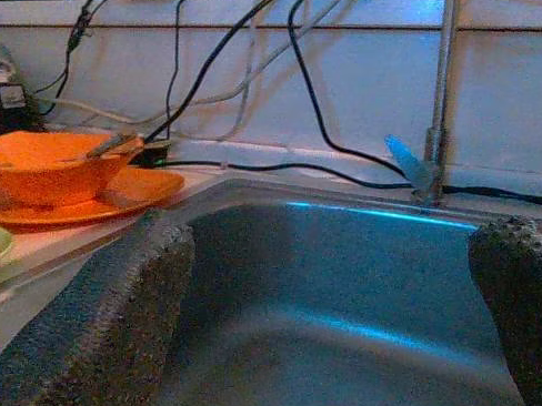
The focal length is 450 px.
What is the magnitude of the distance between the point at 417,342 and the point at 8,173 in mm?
447

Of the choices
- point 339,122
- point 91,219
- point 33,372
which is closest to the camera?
point 33,372

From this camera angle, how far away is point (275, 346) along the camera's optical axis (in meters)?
0.518

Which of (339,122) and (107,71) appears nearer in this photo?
(339,122)

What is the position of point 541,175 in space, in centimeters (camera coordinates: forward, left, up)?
(48.4, -30.7, 3.1)

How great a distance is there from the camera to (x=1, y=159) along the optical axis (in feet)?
1.729

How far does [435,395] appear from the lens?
1.434ft

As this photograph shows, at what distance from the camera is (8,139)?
0.551m

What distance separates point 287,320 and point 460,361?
19.9 centimetres

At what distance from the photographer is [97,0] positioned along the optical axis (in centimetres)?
65.8

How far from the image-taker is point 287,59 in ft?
1.841

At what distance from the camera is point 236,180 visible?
0.587m

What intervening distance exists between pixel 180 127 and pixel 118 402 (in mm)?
624

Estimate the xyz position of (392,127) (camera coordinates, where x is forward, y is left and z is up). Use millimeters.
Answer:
(529, -147, 92)

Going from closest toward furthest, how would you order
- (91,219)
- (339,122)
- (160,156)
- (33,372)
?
1. (33,372)
2. (91,219)
3. (339,122)
4. (160,156)

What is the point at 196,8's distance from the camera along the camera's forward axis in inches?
23.36

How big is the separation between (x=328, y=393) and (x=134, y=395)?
0.417m

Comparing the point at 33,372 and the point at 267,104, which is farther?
the point at 267,104

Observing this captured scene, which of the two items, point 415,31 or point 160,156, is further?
point 160,156

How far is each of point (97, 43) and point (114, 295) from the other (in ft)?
2.356

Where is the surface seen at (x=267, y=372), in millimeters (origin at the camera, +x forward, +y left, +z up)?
(485, 4, -182)

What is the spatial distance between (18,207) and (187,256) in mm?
445

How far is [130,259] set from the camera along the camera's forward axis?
7.7cm
